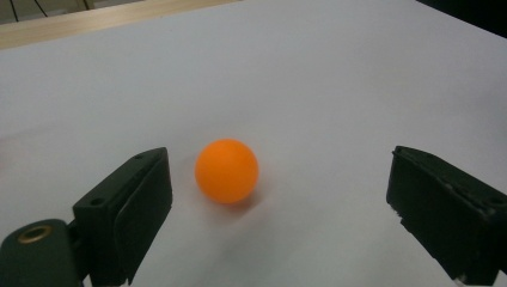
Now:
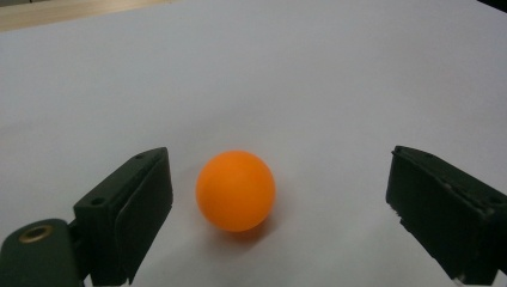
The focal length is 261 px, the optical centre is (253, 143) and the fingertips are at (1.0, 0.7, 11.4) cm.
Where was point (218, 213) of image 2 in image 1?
[213, 188]
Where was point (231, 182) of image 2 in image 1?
[223, 163]
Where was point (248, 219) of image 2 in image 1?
[237, 192]
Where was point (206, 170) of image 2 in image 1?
[202, 155]
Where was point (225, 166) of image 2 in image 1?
[218, 152]
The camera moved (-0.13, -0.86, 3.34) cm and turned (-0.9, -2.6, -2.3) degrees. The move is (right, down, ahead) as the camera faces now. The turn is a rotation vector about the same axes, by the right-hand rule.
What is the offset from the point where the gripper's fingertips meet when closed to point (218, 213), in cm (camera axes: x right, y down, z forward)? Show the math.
In image 1: (213, 188)
Lens distortion: small
Corrected for the turn = (213, 188) rotated by (0.9, 2.6, 2.3) degrees = (223, 182)
Shift in y = 182 - 213 = -31 px
Pixels from centre = 182 - 143 = 39 px
Depth = (focal length × move down - pixels from centre × move ahead) / shift = (261 × (-0.86) - 39 × 3.34) / (-31) = (-224.46 - 130.26) / (-31) = -354.72 / (-31) = 11.4 cm
Right of the camera = (x - centre x) × depth / focal length = (218 - 253) × 11.4 / 261 = -1.5 cm
Down from the camera = (y - centre y) × depth / focal length = (213 - 143) × 11.4 / 261 = 3.1 cm
Offset = (right, down, depth) - fingertips = (-1.5, 3.1, 11.4) - (1.0, 0.7, 11.4) = (-2.5, 2.4, 0.0) cm
Between the fingers? no
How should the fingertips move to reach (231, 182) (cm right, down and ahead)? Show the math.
In image 1: (223, 163)
Lens distortion: small
Corrected for the turn = (223, 163) rotated by (0.9, 2.6, 2.3) degrees = (234, 158)
Shift in y = 158 - 182 = -24 px
Pixels from centre = 158 - 143 = 15 px
Depth = (focal length × move down - pixels from centre × move ahead) / shift = (261 × (-0.86) - 15 × 3.34) / (-24) = (-224.46 - 50.1) / (-24) = -274.56 / (-24) = 11.4 cm
Right of the camera = (x - centre x) × depth / focal length = (231 - 253) × 11.4 / 261 = -1.0 cm
Down from the camera = (y - centre y) × depth / focal length = (182 - 143) × 11.4 / 261 = 1.7 cm
Offset = (right, down, depth) - fingertips = (-1.0, 1.7, 11.4) - (1.0, 0.7, 11.4) = (-2.0, 1.0, 0.0) cm
Between the fingers? yes
